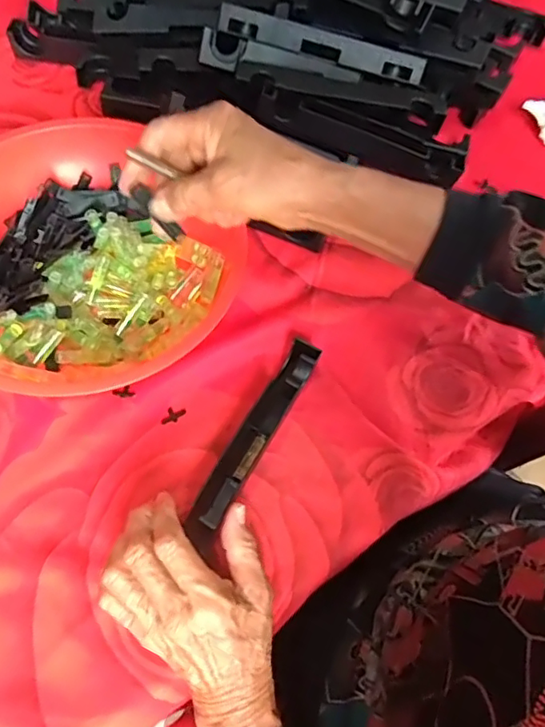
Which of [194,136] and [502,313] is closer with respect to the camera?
[194,136]

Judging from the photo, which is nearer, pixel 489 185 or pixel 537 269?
pixel 537 269

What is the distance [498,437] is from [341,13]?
430mm

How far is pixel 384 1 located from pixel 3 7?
0.437 m

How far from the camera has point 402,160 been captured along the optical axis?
536mm

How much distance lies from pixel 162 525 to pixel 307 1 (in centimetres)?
50.7

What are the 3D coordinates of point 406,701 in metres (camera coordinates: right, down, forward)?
(0.076, 0.193, 0.317)

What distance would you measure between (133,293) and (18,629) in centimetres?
26.3

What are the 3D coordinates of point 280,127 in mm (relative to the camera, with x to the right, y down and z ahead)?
(6, -216, 528)

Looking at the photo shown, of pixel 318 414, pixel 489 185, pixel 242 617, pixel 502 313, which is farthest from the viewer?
pixel 489 185

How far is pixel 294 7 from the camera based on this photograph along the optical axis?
0.560 meters

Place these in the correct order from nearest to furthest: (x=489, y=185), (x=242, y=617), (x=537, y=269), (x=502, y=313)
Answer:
(x=242, y=617)
(x=537, y=269)
(x=502, y=313)
(x=489, y=185)

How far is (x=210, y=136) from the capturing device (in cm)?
34.2

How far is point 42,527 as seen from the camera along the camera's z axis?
0.392 metres

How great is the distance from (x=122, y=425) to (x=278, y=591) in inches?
6.74

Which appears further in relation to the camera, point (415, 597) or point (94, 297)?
point (94, 297)

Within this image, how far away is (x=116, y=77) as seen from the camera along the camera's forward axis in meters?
0.573

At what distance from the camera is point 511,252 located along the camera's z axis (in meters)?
0.358

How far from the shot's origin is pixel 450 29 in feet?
1.901

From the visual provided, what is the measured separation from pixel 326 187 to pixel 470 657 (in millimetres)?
298

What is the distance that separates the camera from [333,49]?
0.545m

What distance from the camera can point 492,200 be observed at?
364mm

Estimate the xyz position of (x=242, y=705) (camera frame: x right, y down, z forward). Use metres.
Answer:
(-0.018, 0.202, 0.321)
